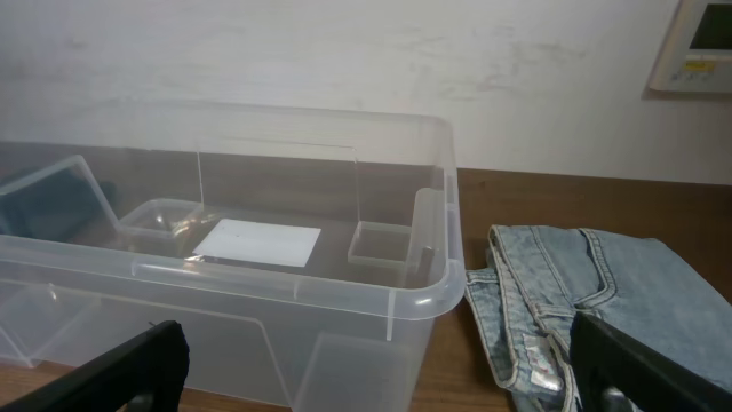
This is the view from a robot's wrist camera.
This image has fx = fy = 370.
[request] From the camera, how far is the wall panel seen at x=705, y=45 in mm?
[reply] 488 millimetres
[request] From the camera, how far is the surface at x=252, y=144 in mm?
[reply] 427 millimetres
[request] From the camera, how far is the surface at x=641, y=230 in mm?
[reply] 465 millimetres
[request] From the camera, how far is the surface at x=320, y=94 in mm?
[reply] 584 millimetres
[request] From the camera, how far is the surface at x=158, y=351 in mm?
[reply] 81 millimetres
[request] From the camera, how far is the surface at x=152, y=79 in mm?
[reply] 600 millimetres
